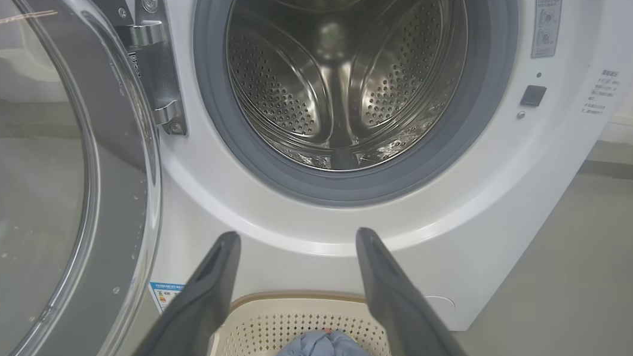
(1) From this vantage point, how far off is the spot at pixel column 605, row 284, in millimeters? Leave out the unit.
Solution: 703
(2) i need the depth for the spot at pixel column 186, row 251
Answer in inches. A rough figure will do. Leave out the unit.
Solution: 17
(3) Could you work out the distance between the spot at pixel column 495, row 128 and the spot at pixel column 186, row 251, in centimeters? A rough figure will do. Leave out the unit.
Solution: 43
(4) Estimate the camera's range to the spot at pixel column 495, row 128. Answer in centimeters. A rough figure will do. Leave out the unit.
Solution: 35
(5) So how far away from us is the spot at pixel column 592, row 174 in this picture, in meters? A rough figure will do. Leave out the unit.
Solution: 1.17
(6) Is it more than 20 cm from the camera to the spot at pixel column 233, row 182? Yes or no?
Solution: yes
